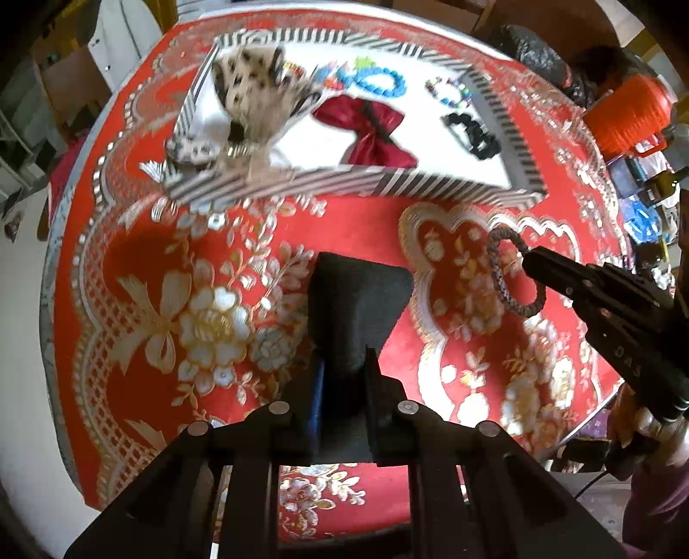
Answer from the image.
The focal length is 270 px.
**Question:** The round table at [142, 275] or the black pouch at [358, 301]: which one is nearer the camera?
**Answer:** The black pouch

